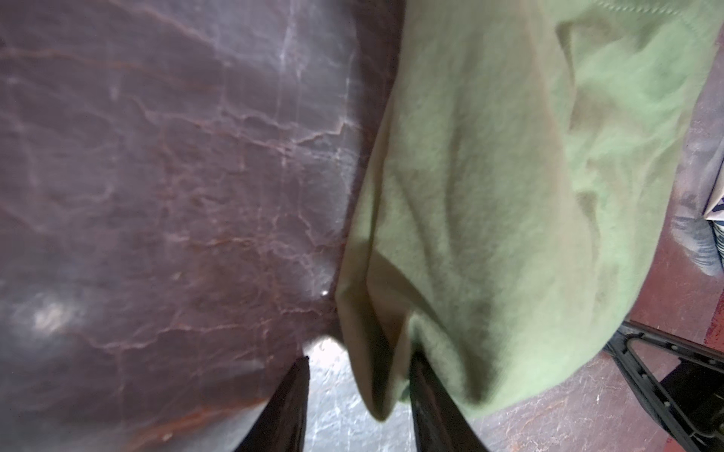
hey which is further back, the spot at (637,123) or the spot at (61,354)
Return JSON. -> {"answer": "spot at (637,123)"}
hey which is further back, the spot at (602,40) or the spot at (81,386)
Return JSON. -> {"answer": "spot at (602,40)"}
hey which is further back, the spot at (324,367) or the spot at (306,32)
Return JSON. -> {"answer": "spot at (324,367)"}
Estimate how far the spot at (602,40) lies from the spot at (324,367) in the physical scene. Measure in millimeters. Return JSON. -> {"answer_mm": 172}
Check whether the distance from the camera to the spot at (502,203) is below 48 mm. Return JSON. -> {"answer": false}
How far do you reckon the spot at (637,123) is from the spot at (502,203)? Measure in millimeters. Return JSON. -> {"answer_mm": 130}
